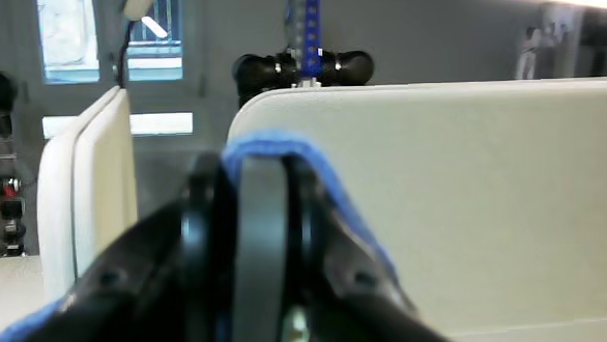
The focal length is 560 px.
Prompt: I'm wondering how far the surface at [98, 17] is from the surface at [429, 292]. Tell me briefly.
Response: 88.0 in

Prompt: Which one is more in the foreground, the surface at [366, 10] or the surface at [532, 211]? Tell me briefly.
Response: The surface at [532, 211], it seems.

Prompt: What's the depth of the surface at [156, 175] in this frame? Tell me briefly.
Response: 104.3 in, roughly.

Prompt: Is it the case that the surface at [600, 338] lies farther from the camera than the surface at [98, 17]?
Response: no

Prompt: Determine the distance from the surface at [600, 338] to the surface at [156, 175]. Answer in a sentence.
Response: My estimate is 83.8 in.

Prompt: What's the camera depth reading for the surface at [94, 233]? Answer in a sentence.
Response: It's 12.7 in away.

